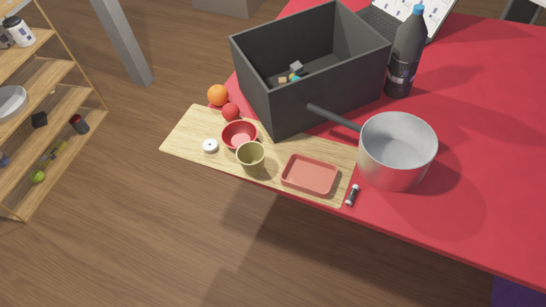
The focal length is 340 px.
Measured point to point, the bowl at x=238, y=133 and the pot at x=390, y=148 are 48.0 cm apart.
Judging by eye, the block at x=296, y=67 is 120.1 cm from the camera.
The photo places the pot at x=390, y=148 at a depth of 104.3 cm.
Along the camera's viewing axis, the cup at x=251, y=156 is 104.7 cm out.
